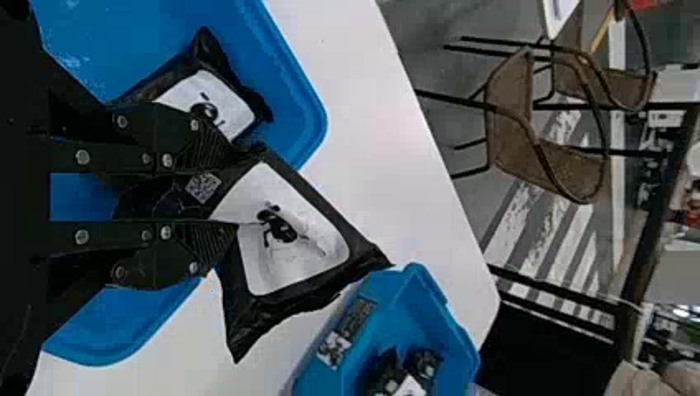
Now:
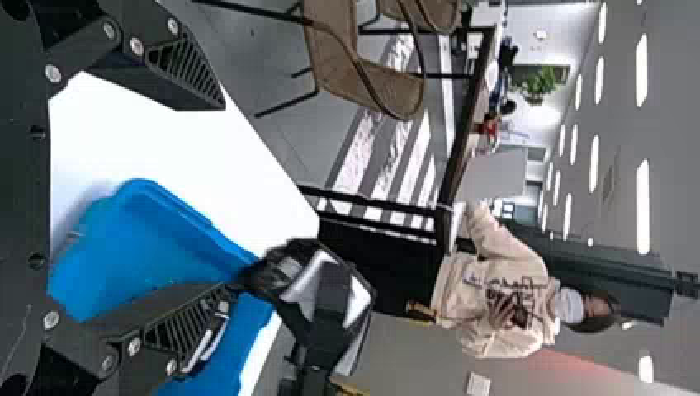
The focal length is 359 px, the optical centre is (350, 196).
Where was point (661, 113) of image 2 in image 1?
out of view
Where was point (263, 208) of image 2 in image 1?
[461, 285]
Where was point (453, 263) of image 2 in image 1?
[633, 376]
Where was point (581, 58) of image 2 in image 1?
out of view
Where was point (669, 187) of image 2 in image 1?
out of view
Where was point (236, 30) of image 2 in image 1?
hidden
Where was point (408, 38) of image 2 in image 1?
[577, 111]
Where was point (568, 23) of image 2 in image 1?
out of view
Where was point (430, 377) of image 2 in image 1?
out of view
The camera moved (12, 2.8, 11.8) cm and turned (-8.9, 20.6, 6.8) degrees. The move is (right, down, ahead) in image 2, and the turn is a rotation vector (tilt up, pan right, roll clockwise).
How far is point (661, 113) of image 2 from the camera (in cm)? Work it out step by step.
Same point in image 1: out of view, so can't triangulate
Estimated depth: about 431.3 cm
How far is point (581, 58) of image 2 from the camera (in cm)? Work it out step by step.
Same point in image 1: out of view, so can't triangulate
Estimated depth: about 889.6 cm
